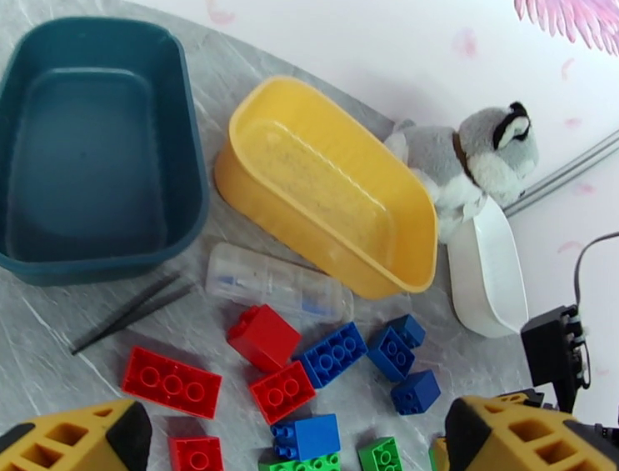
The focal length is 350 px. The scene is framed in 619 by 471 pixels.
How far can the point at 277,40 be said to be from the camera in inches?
17.52

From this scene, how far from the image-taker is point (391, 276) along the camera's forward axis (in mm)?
295

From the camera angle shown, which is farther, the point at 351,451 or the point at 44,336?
the point at 351,451

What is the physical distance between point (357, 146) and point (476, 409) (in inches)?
13.69

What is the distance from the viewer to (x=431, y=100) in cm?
54.5

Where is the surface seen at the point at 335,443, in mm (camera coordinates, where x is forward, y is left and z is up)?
(232, -21, -157)

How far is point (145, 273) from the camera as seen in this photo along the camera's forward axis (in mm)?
238

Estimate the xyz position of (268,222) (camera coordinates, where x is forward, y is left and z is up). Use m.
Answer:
(0.299, 0.035, 0.011)

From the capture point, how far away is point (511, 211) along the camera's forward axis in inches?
30.78

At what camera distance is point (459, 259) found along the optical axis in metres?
0.465

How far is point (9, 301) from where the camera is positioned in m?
0.164

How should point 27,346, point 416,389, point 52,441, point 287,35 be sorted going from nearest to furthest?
point 52,441 < point 27,346 < point 416,389 < point 287,35

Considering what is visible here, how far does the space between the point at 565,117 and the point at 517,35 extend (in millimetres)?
249

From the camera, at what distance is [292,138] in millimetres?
394

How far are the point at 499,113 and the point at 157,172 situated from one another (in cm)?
36.4

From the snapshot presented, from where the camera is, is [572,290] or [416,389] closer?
[416,389]

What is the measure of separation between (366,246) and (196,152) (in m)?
0.225
